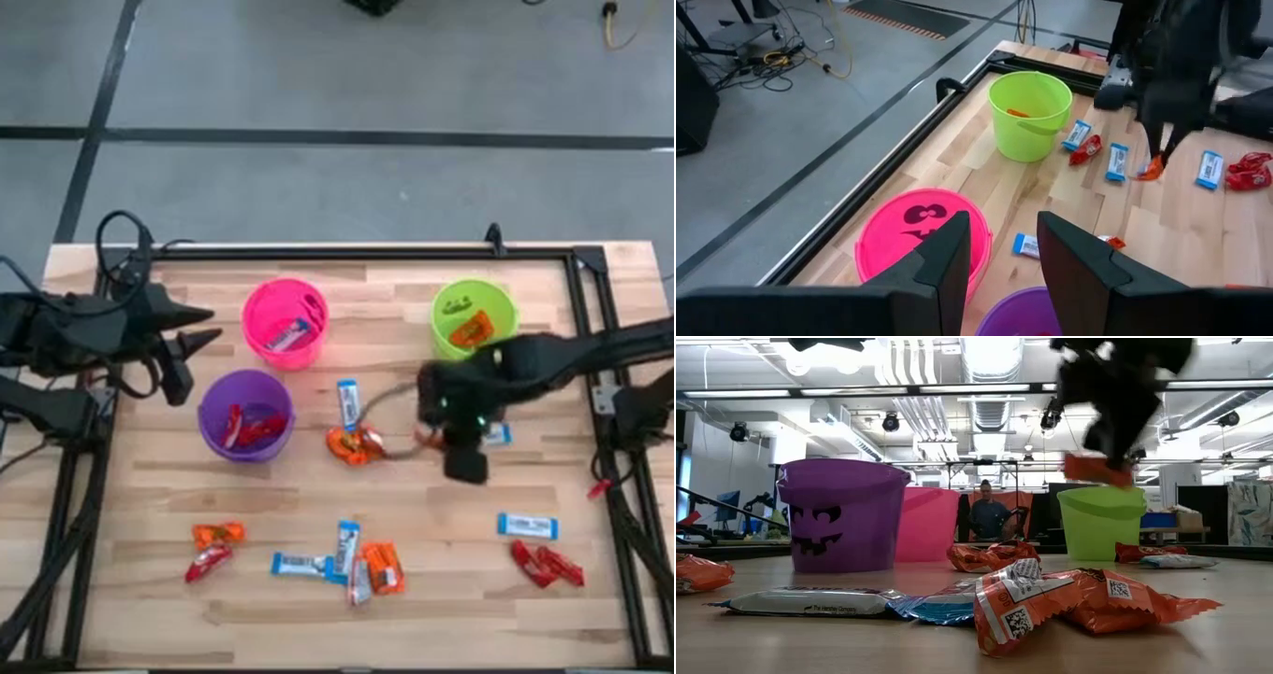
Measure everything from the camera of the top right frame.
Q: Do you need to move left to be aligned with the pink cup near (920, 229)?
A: Yes
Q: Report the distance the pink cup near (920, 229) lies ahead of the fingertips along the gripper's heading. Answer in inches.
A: Approx. 10.9 inches
